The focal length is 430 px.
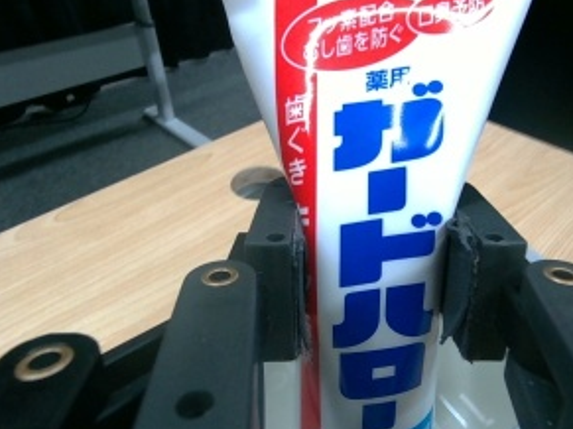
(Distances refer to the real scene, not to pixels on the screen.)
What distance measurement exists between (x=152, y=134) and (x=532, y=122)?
1460 millimetres

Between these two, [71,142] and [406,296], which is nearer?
[406,296]

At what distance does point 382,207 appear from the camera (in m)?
0.086

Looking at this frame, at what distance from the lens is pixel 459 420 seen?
0.205 m

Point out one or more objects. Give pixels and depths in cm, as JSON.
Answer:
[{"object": "tube", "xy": [377, 191], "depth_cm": 8.6}]

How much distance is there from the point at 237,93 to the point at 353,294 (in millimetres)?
2056

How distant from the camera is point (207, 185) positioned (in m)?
0.372

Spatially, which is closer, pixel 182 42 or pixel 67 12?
pixel 67 12

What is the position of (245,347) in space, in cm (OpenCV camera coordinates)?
(-0.6, 1.9, 6.1)

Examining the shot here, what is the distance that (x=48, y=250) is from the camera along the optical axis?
1.047ft

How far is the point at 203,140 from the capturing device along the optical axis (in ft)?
5.461

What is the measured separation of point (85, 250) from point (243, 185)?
12.7 cm

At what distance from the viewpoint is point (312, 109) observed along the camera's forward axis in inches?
3.28

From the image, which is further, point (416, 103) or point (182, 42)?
point (182, 42)

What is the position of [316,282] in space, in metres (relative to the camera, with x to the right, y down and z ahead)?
(0.007, 0.015, 0.092)

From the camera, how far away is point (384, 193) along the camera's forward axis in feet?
0.281

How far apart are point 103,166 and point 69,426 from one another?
1671mm

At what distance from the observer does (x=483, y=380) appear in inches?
8.58
